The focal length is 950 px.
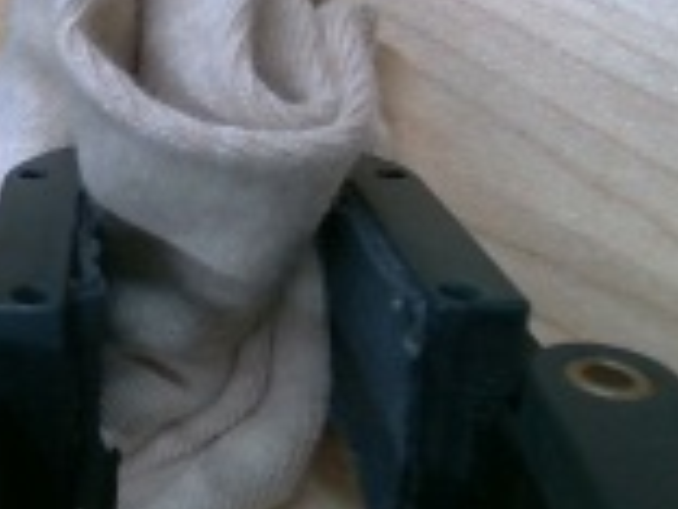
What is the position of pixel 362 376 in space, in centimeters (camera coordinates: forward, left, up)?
(8.1, -0.1, -1.0)

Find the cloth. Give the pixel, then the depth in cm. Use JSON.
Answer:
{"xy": [180, 76], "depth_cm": 7.9}

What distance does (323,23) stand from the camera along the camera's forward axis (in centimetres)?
8.7

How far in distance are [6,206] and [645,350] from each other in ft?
0.210

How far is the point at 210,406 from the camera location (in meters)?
0.087

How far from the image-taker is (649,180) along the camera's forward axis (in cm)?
10.7

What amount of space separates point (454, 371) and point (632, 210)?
4.3cm

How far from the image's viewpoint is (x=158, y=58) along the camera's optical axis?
80 mm

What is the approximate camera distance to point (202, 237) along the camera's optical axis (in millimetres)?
79

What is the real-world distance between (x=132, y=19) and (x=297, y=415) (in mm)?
38

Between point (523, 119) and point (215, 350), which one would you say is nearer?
point (215, 350)

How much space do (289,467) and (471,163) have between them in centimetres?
4.3

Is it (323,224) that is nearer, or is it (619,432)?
(619,432)

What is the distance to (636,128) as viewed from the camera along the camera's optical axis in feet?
0.355

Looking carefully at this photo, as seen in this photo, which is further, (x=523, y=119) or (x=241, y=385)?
(x=523, y=119)

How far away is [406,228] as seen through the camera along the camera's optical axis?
0.080m

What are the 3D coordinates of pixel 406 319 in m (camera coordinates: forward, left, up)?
(0.072, -0.004, -0.005)

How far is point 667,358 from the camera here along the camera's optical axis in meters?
0.102
